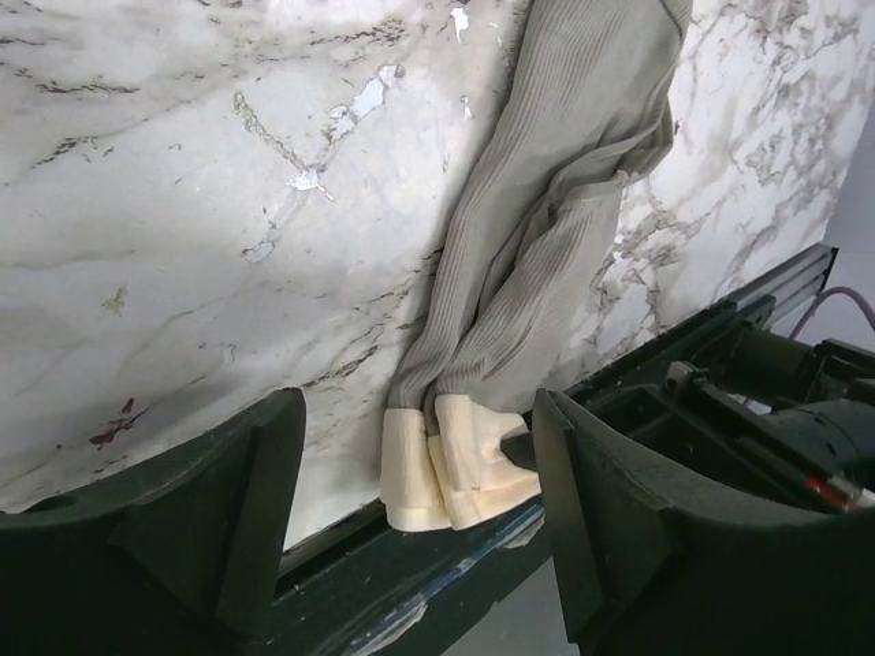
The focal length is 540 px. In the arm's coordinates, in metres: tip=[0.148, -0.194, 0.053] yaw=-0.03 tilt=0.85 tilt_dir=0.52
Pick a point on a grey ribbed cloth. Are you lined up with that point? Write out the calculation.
Grey ribbed cloth: at (584, 123)
Going straight down, the gripper lands at: (330, 348)
Gap right in the image ≈ 0.113 m
Gap up in the image ≈ 0.063 m
Image right, in the arm's axes = (cos(yaw), sin(yaw)) = (cos(-0.03), sin(-0.03)) = (1.000, -0.030)
Image up, in the arm's axes = (-sin(yaw), cos(yaw)) = (0.030, 1.000)
Move = gap right × image right + gap up × image up = 0.113 × (1.000, -0.030) + 0.063 × (0.030, 1.000) = (0.115, 0.060) m
Goal = tip + move = (0.148, -0.194) + (0.115, 0.060) = (0.263, -0.134) m
Length of the move = √(0.115² + 0.060²) = 0.130 m
Lined up (within 0.02 m)? 0.130 ≥ 0.02, so no
